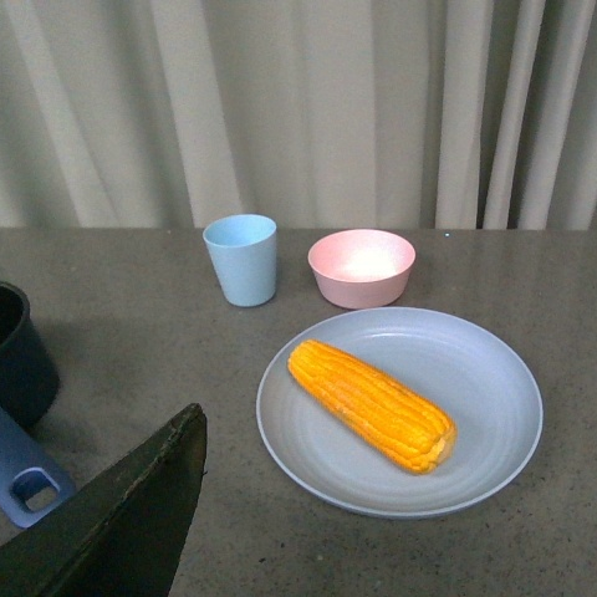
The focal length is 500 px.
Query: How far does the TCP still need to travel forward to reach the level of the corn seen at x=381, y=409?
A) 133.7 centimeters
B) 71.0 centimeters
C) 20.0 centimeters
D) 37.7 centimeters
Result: C
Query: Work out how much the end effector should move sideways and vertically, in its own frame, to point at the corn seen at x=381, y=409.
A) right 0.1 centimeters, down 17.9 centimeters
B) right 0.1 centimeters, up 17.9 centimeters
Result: A
